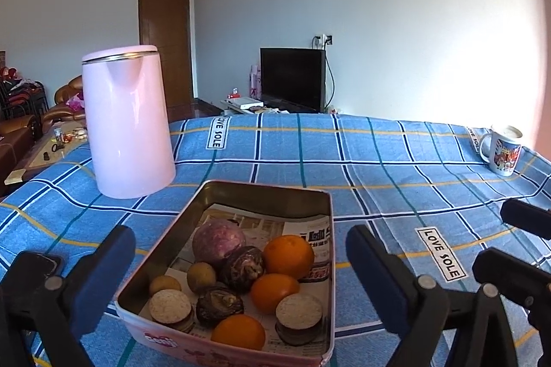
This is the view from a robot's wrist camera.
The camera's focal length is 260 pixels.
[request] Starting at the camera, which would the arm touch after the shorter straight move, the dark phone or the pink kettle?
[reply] the dark phone
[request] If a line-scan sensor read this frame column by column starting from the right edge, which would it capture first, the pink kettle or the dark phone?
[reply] the pink kettle
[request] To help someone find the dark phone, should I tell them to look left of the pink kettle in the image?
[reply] yes
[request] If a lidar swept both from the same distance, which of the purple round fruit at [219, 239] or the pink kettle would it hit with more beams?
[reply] the pink kettle
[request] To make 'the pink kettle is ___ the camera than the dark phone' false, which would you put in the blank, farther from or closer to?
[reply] closer to
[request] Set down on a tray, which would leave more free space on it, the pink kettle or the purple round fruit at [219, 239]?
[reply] the purple round fruit
